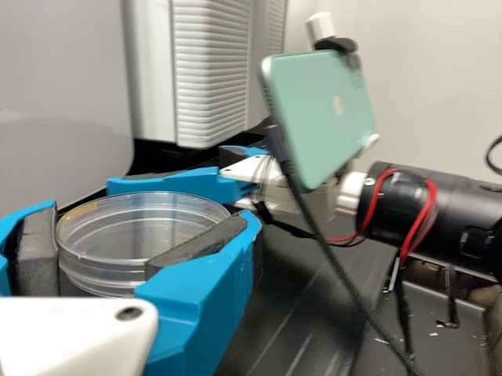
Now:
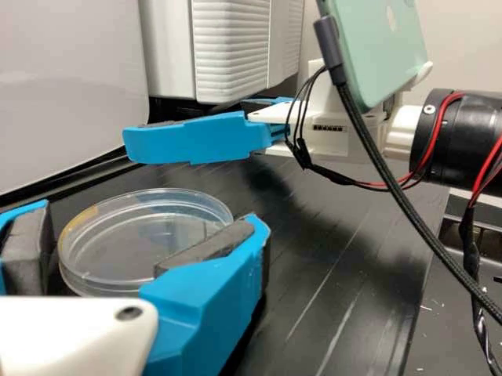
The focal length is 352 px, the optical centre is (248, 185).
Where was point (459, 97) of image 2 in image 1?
[392, 173]
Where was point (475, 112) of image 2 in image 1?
[404, 188]
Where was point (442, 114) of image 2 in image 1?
[379, 187]
